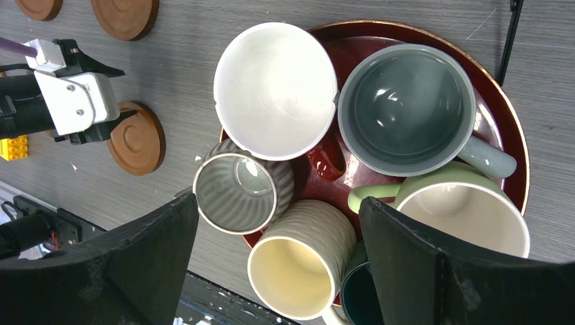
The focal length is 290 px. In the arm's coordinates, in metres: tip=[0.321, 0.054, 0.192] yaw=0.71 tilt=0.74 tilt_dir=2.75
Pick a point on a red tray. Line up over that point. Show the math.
Red tray: pixel (352, 38)
Where the gripper would land: (329, 161)
Gap right in the image ≈ 0.003 m
Gap up in the image ≈ 0.108 m
Image right, in the arm's axes = (cos(yaw), sin(yaw)) = (cos(0.71), sin(0.71)) = (0.758, 0.652)
Image up, in the arm's axes = (-sin(yaw), cos(yaw)) = (-0.652, 0.758)
Move = gap right × image right + gap up × image up = 0.003 × (0.758, 0.652) + 0.108 × (-0.652, 0.758) = (-0.068, 0.084) m
Target = tip + move = (0.321, 0.054) + (-0.068, 0.084) = (0.253, 0.138) m
Distance to move = √((-0.068)² + 0.084²) = 0.108 m
Lined up to begin with (within 0.02 m)? 0.108 ≥ 0.02, so no
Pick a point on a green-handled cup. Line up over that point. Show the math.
Green-handled cup: pixel (451, 199)
Where the gripper would land: (329, 161)
Gap right in the image ≈ 0.105 m
Gap up in the image ≈ -0.042 m
Image right, in the arm's axes = (cos(yaw), sin(yaw)) = (cos(0.71), sin(0.71)) = (0.758, 0.652)
Image up, in the arm's axes = (-sin(yaw), cos(yaw)) = (-0.652, 0.758)
Move = gap right × image right + gap up × image up = 0.105 × (0.758, 0.652) + (-0.042) × (-0.652, 0.758) = (0.107, 0.037) m
Target = tip + move = (0.321, 0.054) + (0.107, 0.037) = (0.428, 0.091) m
Distance to move = √(0.107² + 0.037²) = 0.113 m
Lined up to begin with (within 0.02 m)? 0.113 ≥ 0.02, so no
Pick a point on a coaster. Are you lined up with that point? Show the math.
Coaster: pixel (136, 142)
Where the gripper would land: (329, 161)
Gap right in the image ≈ -0.305 m
Gap up in the image ≈ -0.010 m, after correcting for the viewing angle (in raw pixels, the point is above the landing spot)
Image right, in the arm's axes = (cos(yaw), sin(yaw)) = (cos(0.71), sin(0.71)) = (0.758, 0.652)
Image up, in the arm's axes = (-sin(yaw), cos(yaw)) = (-0.652, 0.758)
Move = gap right × image right + gap up × image up = -0.305 × (0.758, 0.652) + (-0.010) × (-0.652, 0.758) = (-0.225, -0.206) m
Target = tip + move = (0.321, 0.054) + (-0.225, -0.206) = (0.096, -0.152) m
Distance to move = √((-0.225)² + (-0.206)²) = 0.305 m
Lined up (within 0.02 m)? 0.305 ≥ 0.02, so no
